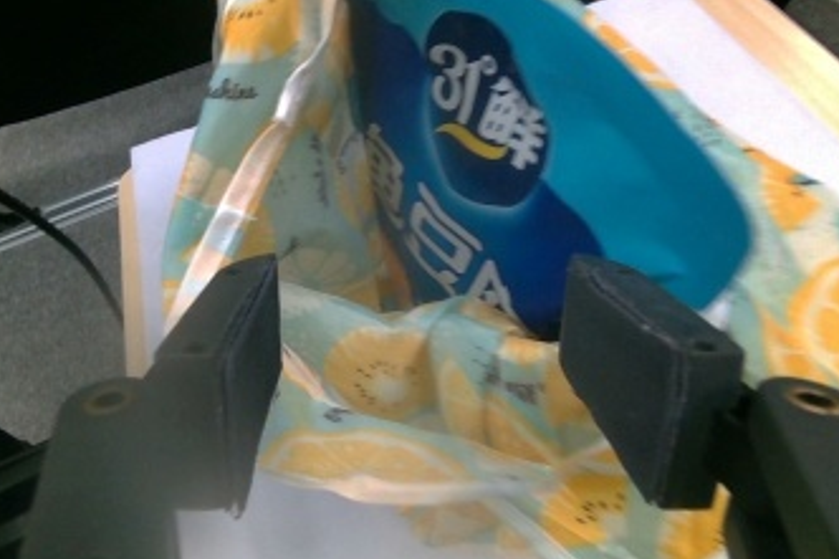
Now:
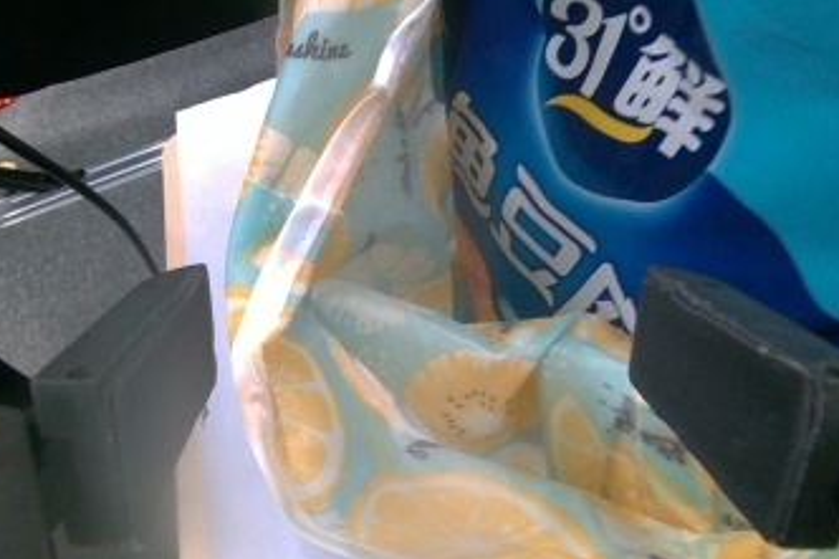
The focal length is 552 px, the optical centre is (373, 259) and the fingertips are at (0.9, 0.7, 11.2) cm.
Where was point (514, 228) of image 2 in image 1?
[421, 236]
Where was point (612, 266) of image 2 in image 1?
[494, 262]
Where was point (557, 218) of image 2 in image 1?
[451, 225]
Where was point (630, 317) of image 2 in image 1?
[507, 302]
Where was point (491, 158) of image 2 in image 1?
[399, 177]
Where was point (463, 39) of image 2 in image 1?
[372, 79]
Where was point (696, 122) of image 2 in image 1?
[532, 142]
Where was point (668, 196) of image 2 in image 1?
[520, 200]
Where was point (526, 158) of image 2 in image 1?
[425, 176]
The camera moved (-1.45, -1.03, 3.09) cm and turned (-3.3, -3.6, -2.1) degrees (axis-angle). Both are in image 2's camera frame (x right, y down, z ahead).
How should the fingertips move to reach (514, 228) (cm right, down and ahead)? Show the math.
In image 1: (421, 236)
Lens distortion: small
Corrected for the turn = (421, 236) rotated by (3.3, 3.6, 2.1) degrees = (458, 206)
Disparity in x = 458 - 514 = -56 px
Pixels from centre = 458 - 373 = 85 px
Depth = (focal length × move right - pixels from centre × move ahead) / disparity = (552 × (-1.45) - 85 × 3.09) / (-56) = (-800.4 - 262.65) / (-56) = -1063.05 / (-56) = 19.0 cm
Right of the camera = (x - centre x) × depth / focal length = (514 - 373) × 19.0 / 552 = 4.9 cm
Down from the camera = (y - centre y) × depth / focal length = (228 - 259) × 19.0 / 552 = -1.1 cm
Offset = (right, down, depth) - fingertips = (4.9, -1.1, 19.0) - (0.9, 0.7, 11.2) = (4.0, -1.8, 7.8) cm
Between the fingers? no
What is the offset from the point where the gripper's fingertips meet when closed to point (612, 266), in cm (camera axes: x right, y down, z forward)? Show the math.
In image 1: (494, 262)
Lens distortion: small
Corrected for the turn = (494, 262) rotated by (3.3, 3.6, 2.1) degrees = (531, 235)
Disparity in x = 531 - 612 = -81 px
Pixels from centre = 531 - 373 = 158 px
Depth = (focal length × move right - pixels from centre × move ahead) / disparity = (552 × (-1.45) - 158 × 3.09) / (-81) = (-800.4 - 488.22) / (-81) = -1288.62 / (-81) = 15.9 cm
Right of the camera = (x - centre x) × depth / focal length = (612 - 373) × 15.9 / 552 = 6.9 cm
Down from the camera = (y - centre y) × depth / focal length = (266 - 259) × 15.9 / 552 = 0.2 cm
Offset = (right, down, depth) - fingertips = (6.9, 0.2, 15.9) - (0.9, 0.7, 11.2) = (6.0, -0.5, 4.7) cm
Between the fingers? no
